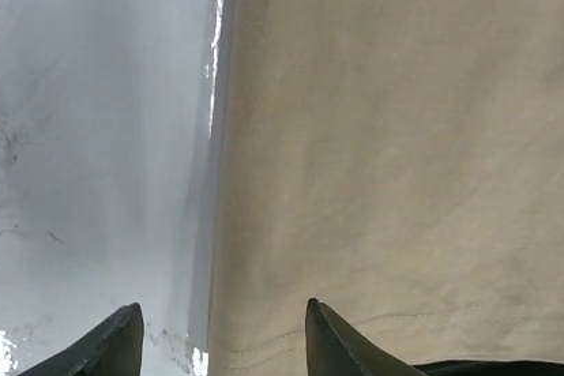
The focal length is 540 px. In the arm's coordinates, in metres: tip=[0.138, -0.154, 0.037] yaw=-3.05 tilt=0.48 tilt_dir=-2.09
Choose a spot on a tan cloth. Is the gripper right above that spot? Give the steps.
Tan cloth: pixel (439, 173)
Going straight down, the gripper lands at: (195, 267)
Error right in the image ≈ 0.086 m
Error up in the image ≈ 0.023 m
Image right, in the arm's axes = (cos(yaw), sin(yaw)) = (cos(-3.05), sin(-3.05)) = (-0.996, -0.091)
Image up, in the arm's axes = (-sin(yaw), cos(yaw)) = (0.091, -0.996)
Move = error right × image right + error up × image up = 0.086 × (-0.996, -0.091) + 0.023 × (0.091, -0.996) = (-0.084, -0.031) m
Goal = tip + move = (0.138, -0.154) + (-0.084, -0.031) = (0.054, -0.185) m
Distance to move = √((-0.084)² + (-0.031)²) = 0.090 m
Lined up (within 0.02 m)? 0.090 ≥ 0.02, so no
